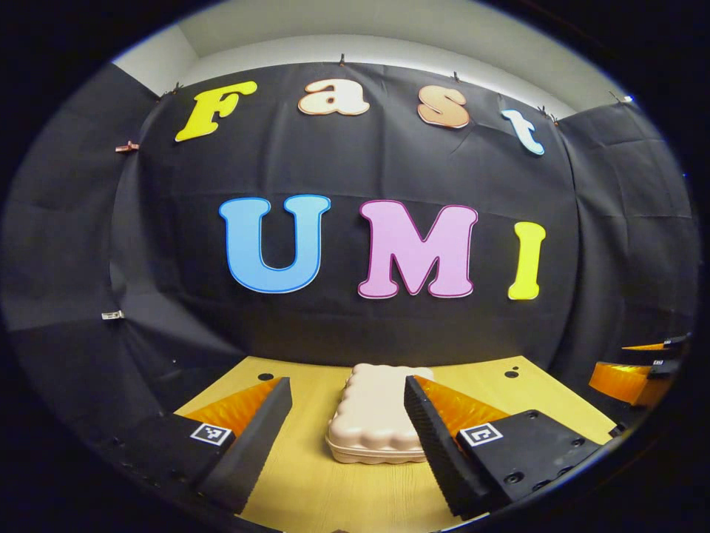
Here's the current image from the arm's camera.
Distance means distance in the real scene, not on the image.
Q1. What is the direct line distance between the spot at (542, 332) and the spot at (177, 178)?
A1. 59.8 in

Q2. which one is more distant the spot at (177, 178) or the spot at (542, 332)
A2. The spot at (542, 332)

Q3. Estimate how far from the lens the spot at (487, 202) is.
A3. 26.3 in

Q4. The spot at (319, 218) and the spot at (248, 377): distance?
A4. 24.1 in

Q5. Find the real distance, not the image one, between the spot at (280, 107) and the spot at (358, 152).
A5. 13.4 in

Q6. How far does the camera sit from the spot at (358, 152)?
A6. 25.0 in

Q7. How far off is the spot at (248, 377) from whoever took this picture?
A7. 24.8 in

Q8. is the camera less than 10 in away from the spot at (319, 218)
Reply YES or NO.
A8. NO

